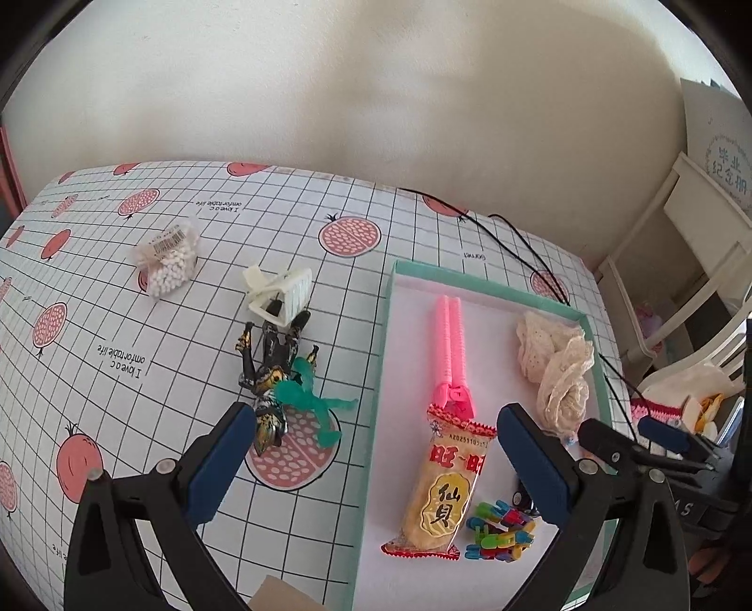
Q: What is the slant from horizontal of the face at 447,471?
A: 9°
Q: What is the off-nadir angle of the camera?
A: 38°
